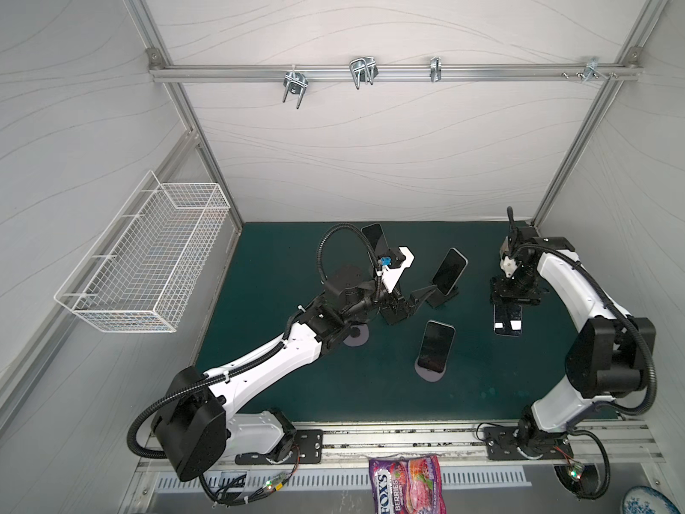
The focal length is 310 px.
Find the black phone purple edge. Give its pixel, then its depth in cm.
(452, 262), 94.0 cm
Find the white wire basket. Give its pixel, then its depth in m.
(140, 273), 0.693 m
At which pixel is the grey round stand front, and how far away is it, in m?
(430, 375), 0.861 m
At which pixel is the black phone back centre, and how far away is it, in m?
(373, 235), 1.020 m
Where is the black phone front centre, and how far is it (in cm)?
(437, 347), 79.3 cm
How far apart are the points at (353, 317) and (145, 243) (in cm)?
52.1
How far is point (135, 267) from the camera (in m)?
0.690
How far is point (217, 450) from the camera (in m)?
0.436
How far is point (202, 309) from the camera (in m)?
1.028
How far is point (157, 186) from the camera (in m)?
0.764
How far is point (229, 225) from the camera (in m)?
1.232
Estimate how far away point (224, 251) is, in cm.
118.0
